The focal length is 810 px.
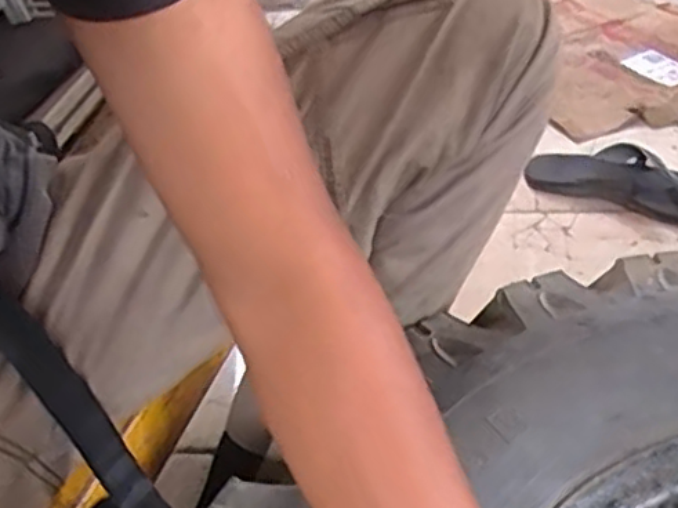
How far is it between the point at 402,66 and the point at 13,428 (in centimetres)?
29.7

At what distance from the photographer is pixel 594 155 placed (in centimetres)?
110.0

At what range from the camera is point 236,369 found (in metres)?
0.79

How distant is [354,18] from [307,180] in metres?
0.18

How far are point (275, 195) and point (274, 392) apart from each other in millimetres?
92

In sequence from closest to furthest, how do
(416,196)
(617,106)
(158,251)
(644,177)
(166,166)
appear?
(166,166)
(158,251)
(416,196)
(644,177)
(617,106)

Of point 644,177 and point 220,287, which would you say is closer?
point 220,287

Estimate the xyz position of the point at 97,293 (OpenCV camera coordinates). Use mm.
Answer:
(-135, 22, 458)

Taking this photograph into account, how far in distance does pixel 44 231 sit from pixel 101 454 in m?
0.13

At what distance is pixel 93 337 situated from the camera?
0.45 meters

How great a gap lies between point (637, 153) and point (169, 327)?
0.76m

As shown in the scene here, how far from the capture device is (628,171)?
3.336 feet

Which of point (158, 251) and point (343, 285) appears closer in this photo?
point (343, 285)

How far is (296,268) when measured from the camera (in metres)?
0.35

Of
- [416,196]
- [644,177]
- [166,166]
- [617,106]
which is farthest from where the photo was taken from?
[617,106]

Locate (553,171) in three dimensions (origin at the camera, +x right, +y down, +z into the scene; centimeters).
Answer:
(28.3, -10.9, 105.9)

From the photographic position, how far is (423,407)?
36.5 cm

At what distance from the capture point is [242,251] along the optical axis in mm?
345

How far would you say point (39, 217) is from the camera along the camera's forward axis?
466 millimetres

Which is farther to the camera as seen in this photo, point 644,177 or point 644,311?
point 644,177

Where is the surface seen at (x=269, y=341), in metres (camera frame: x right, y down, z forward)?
(-0.030, 0.039, 0.357)

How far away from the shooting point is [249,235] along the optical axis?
0.34 meters

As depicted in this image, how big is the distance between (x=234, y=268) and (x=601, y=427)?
27.4cm
